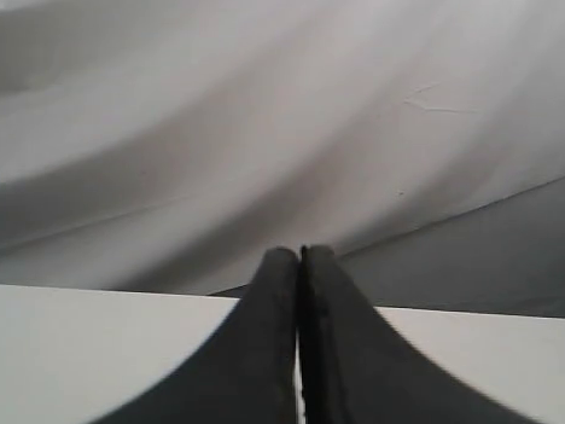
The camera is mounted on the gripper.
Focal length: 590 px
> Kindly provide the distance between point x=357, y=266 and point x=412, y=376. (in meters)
1.019 meters
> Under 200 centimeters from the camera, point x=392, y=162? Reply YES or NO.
YES
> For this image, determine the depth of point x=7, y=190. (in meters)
1.016 meters
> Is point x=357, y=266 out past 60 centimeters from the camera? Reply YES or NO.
YES
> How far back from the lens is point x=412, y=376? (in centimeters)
7.3 centimeters
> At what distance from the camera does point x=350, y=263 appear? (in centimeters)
108.0 centimeters
